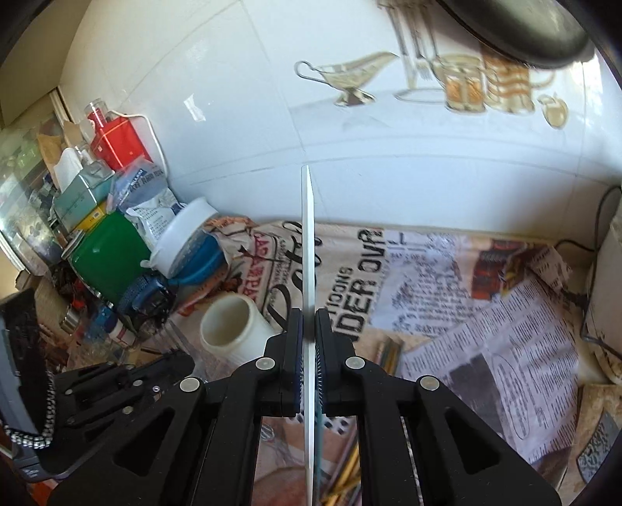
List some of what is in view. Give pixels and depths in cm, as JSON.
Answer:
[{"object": "green tin", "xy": [109, 253], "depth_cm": 41.1}, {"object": "newspaper-print cloth", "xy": [486, 330], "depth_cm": 24.6}, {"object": "blue-and-white tub", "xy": [186, 241], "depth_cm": 40.2}, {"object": "red box", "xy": [117, 144], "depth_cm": 39.6}]

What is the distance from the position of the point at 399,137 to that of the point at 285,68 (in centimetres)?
17.9

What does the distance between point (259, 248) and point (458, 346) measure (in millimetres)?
425

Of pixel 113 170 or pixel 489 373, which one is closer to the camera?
pixel 489 373

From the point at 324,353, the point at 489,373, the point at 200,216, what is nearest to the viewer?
the point at 324,353

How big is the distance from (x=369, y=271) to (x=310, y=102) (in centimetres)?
27.7

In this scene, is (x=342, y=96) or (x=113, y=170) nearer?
(x=342, y=96)

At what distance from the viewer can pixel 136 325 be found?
1.318ft

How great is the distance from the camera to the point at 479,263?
0.317m

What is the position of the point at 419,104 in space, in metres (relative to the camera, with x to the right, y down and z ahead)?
(0.139, -0.183, 0.223)

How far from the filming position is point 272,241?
1.691ft

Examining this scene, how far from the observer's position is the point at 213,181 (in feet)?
1.563

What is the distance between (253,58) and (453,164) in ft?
1.020

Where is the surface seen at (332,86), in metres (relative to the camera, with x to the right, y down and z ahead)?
(0.036, -0.217, 0.250)

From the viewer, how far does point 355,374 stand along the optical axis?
71mm

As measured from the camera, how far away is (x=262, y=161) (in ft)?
1.280

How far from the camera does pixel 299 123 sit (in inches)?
12.24

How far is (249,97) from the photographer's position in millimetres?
299
